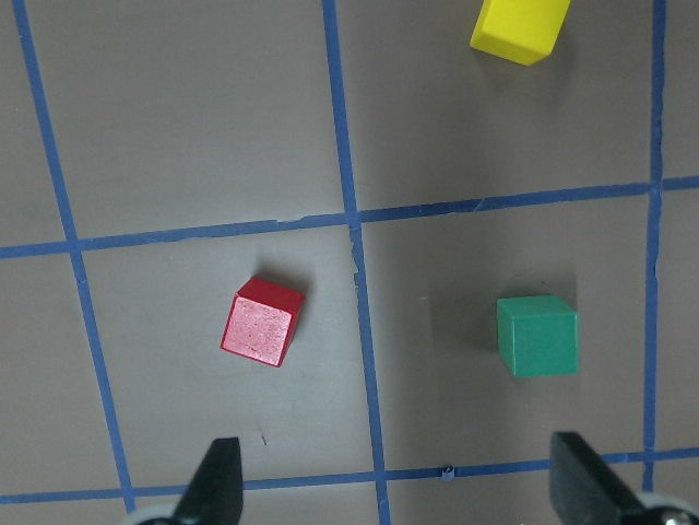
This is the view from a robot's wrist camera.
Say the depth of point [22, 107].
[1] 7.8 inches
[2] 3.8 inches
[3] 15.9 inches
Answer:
3
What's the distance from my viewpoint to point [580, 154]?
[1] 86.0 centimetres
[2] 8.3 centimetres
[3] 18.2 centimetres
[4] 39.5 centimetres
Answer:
4
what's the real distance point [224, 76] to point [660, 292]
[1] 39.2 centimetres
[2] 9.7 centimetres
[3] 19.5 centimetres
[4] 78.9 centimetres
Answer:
1
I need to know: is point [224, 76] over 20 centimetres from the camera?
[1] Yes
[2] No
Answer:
1
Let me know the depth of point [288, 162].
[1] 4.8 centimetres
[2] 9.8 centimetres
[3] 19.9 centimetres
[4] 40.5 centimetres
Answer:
4
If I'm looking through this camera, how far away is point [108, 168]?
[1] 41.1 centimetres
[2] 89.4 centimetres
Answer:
1
